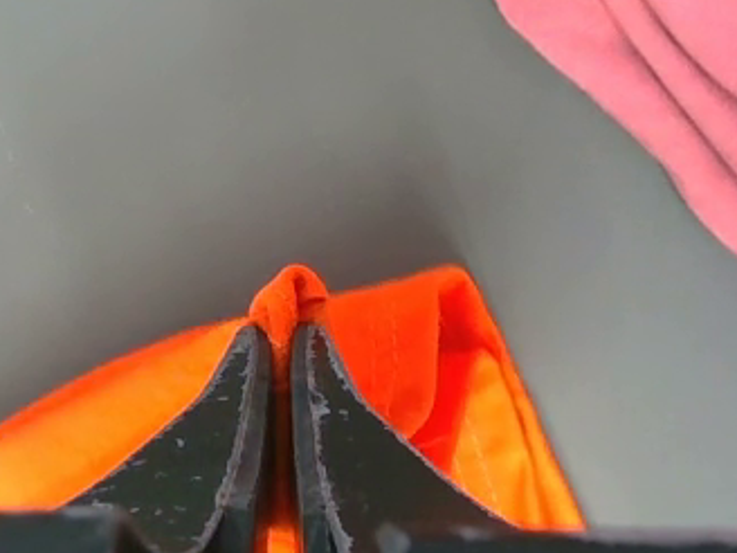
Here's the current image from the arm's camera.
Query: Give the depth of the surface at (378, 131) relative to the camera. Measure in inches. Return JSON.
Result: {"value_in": 7.8}
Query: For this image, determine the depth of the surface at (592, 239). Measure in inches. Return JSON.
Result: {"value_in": 7.6}
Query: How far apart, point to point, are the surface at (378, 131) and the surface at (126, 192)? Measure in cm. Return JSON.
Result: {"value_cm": 6.6}
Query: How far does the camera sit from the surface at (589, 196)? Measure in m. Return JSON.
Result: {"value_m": 0.191}
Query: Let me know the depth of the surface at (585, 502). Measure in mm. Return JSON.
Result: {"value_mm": 205}
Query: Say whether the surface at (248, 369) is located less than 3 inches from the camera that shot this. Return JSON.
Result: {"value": false}
